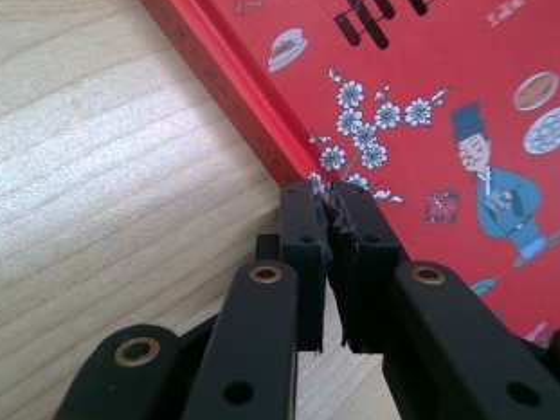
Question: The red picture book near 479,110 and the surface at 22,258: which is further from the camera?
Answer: red picture book near 479,110

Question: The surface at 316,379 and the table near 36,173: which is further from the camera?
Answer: surface at 316,379

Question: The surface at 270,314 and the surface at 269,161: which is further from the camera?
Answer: surface at 269,161

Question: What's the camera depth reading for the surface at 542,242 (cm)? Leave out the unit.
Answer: 14

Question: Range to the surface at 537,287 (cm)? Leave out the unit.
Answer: 14

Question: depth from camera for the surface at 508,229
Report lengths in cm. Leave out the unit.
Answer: 13

